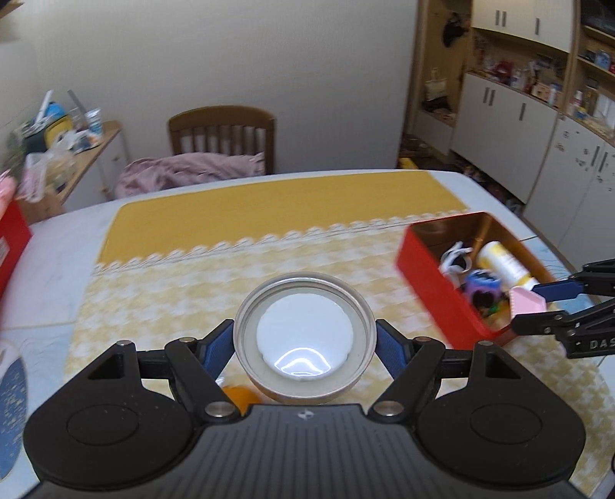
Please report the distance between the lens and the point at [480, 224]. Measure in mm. 406mm
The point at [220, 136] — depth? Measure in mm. 1036mm
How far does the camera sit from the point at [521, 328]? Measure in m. 0.181m
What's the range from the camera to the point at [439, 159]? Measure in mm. 2542mm
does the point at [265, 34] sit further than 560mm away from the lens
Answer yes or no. Yes
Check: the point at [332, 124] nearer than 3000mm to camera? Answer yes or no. Yes
